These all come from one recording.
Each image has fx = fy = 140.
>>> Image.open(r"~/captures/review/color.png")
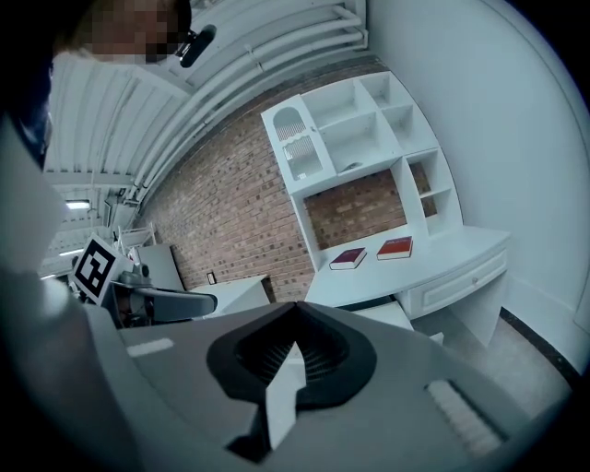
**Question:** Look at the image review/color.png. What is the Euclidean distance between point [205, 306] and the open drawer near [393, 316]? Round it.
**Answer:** 23 inches.

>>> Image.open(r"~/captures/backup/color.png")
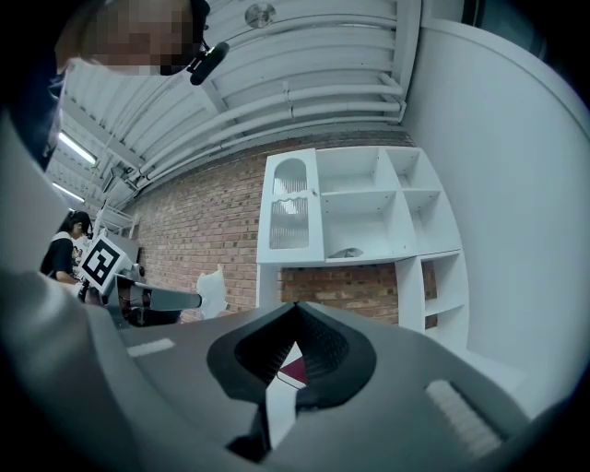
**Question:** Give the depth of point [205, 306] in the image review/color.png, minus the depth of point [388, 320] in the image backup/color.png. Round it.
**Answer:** -21 inches.

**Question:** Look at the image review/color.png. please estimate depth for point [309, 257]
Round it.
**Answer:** 46 inches.

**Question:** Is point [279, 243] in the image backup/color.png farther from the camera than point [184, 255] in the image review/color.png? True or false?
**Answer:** False.

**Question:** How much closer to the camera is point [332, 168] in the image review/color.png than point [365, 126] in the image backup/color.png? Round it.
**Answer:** 17 inches.

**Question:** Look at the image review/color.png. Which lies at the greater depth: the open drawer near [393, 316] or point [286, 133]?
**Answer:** Point [286, 133].

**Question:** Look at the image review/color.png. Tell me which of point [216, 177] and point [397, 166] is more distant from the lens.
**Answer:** Point [216, 177].

